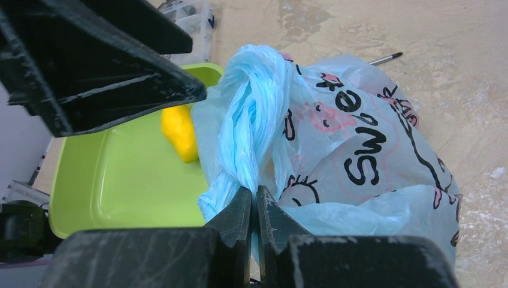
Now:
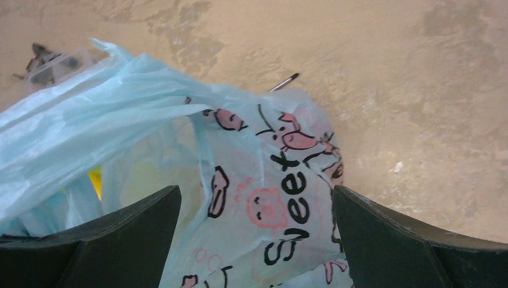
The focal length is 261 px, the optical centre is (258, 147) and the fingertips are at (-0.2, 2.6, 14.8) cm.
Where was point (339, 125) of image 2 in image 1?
[434, 111]
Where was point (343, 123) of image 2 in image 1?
[439, 110]
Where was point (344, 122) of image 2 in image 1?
[441, 109]
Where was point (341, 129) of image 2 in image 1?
[434, 117]
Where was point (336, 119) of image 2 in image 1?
[432, 105]
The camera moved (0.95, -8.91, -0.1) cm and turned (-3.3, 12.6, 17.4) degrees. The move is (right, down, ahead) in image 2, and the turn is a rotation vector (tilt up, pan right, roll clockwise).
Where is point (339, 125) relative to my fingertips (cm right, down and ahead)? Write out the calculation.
Match in image 1: (434, 111)
Lens distortion: small
Without the rotation = (434, 111) rotated by (3.3, -12.6, -17.4) degrees = (344, 62)
Shift in y = 62 - 125 = -63 px
Pixels from centre = 62 - 147 = -85 px
Depth = (focal length * move down - pixels from centre * move ahead) / shift = (261 * (-8.91) - (-85) * (-0.1)) / (-63) = (-2325.51 - 8.5) / (-63) = -2334.01 / (-63) = 37.0 cm
Right of the camera = (x - centre x) * depth / focal length = (339 - 258) * 37.0 / 261 = 11.5 cm
Down from the camera = (y - centre y) * depth / focal length = (125 - 147) * 37.0 / 261 = -3.1 cm
Offset = (right, down, depth) - fingertips = (11.5, -3.1, 37.0) - (-0.2, 2.6, 14.8) = (11.7, -5.7, 22.2) cm
Between the fingers? no
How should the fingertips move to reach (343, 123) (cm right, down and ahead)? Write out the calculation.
Match in image 1: (439, 110)
Lens distortion: small
Without the rotation = (439, 110) rotated by (3.3, -12.6, -17.4) degrees = (348, 60)
Shift in y = 60 - 123 = -63 px
Pixels from centre = 60 - 147 = -87 px
Depth = (focal length * move down - pixels from centre * move ahead) / shift = (261 * (-8.91) - (-87) * (-0.1)) / (-63) = (-2325.51 - 8.7) / (-63) = -2334.21 / (-63) = 37.1 cm
Right of the camera = (x - centre x) * depth / focal length = (343 - 258) * 37.1 / 261 = 12.1 cm
Down from the camera = (y - centre y) * depth / focal length = (123 - 147) * 37.1 / 261 = -3.4 cm
Offset = (right, down, depth) - fingertips = (12.1, -3.4, 37.1) - (-0.2, 2.6, 14.8) = (12.3, -6.0, 22.3) cm
Between the fingers? no
